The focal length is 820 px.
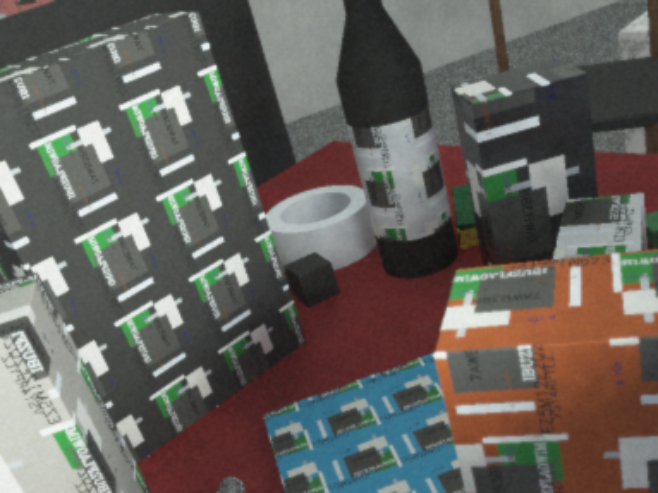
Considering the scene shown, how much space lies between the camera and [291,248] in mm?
838

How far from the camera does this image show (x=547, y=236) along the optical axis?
2.277ft

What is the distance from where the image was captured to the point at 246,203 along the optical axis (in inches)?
25.99

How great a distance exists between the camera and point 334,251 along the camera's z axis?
831mm

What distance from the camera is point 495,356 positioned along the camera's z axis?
296 mm

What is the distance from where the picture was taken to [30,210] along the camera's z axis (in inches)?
21.57

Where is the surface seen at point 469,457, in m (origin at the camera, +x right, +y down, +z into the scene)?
(0.057, 0.085, 0.321)

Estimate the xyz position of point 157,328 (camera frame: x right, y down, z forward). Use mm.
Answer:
(-127, 62, 621)

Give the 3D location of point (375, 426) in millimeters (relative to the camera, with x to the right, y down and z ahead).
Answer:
(33, 128, 570)

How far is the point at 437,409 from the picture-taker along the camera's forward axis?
22.38 inches

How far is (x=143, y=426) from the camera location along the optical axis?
62.4cm

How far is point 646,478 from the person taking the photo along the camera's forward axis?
30.4cm
